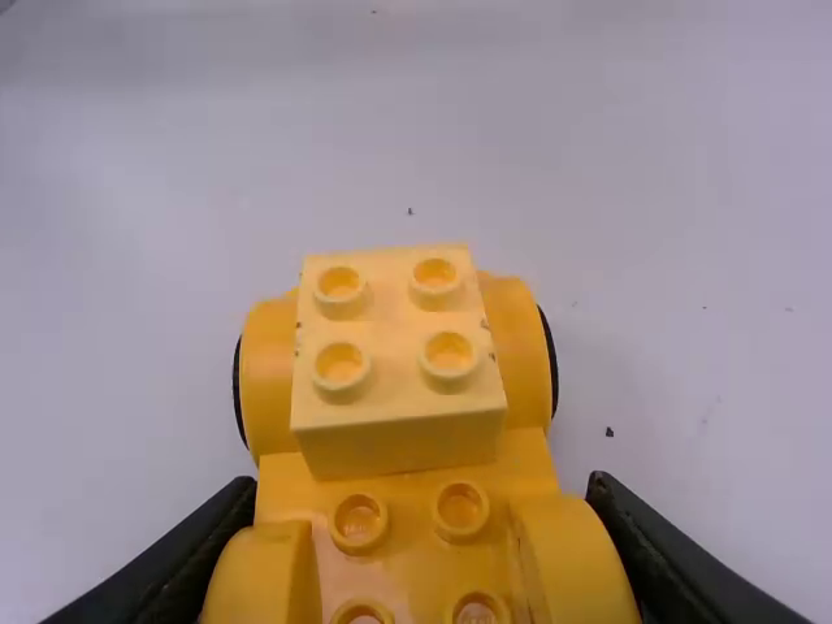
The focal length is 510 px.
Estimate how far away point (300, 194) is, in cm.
17.6
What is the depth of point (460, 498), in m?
0.081
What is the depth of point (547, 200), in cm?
16.6
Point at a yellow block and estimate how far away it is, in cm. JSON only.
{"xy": [397, 384], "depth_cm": 7.6}
